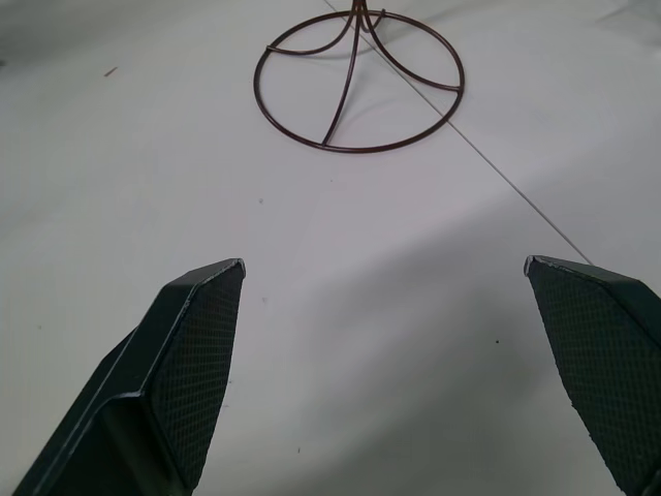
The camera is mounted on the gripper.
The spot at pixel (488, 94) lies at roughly 289mm from the camera.
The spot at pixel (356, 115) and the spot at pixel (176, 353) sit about 252mm from each other.
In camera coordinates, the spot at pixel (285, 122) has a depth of 288mm.
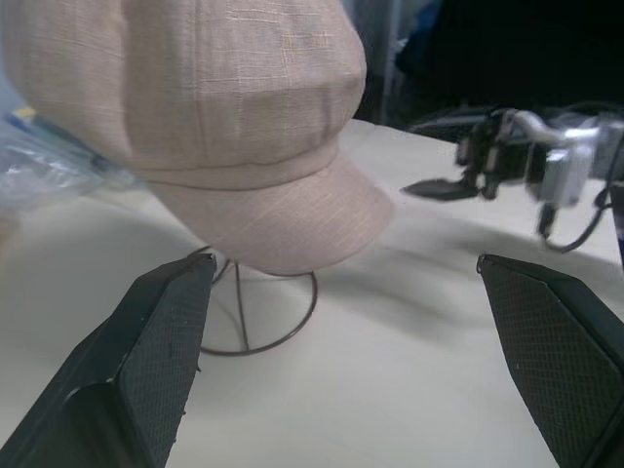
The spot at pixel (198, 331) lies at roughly 88mm from the camera.
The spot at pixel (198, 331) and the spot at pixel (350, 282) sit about 305mm from each other.
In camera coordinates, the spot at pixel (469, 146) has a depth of 329mm.
